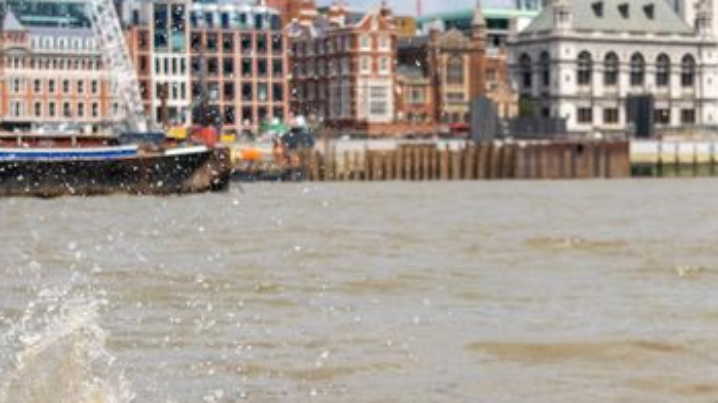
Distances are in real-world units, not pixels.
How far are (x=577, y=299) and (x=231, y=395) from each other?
8.36 metres

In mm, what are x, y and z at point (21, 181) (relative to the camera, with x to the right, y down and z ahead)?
(-12150, -670, 64212)

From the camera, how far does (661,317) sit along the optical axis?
58.3 feet

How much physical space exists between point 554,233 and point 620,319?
18.8 m

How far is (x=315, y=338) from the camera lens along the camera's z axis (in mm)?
16215

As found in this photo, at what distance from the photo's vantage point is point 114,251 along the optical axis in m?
30.9

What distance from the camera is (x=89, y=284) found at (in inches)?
868

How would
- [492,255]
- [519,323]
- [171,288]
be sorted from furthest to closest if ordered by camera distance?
[492,255] > [171,288] > [519,323]

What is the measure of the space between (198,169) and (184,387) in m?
57.2

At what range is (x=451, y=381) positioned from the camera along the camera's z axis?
13190 mm

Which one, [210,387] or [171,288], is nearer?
[210,387]

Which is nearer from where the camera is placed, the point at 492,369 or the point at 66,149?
the point at 492,369

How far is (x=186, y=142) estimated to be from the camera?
7738cm

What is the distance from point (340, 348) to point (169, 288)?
6889 millimetres

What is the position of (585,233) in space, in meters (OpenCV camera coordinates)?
(4.81, 0.67, 36.63)

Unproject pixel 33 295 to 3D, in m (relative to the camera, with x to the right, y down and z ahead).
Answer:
(-3.87, 1.13, 21.11)

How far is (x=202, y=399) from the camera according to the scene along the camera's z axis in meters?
12.4

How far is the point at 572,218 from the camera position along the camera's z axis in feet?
148

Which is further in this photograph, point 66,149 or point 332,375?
point 66,149

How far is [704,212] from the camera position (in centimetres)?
4823

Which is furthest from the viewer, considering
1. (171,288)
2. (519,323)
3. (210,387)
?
(171,288)

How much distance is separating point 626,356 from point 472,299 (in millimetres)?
5648

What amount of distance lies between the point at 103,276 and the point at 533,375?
1137 centimetres
